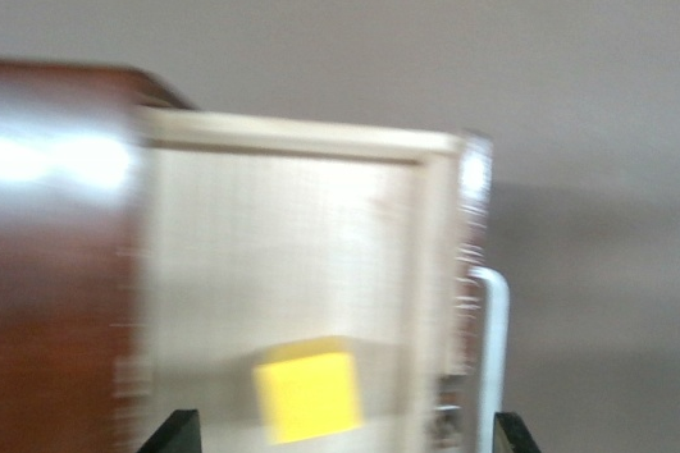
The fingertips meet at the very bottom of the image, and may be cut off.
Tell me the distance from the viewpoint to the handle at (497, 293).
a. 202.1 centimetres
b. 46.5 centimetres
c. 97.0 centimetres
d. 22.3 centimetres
b
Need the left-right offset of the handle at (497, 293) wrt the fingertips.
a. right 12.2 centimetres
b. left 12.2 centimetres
a
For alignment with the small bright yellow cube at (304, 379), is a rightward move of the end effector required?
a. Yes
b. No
b
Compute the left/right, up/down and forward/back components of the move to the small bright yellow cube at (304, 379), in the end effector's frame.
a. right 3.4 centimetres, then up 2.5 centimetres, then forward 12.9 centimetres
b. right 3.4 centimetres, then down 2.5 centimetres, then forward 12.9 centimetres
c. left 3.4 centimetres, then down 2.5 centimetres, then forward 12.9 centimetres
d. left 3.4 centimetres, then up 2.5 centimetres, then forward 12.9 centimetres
c
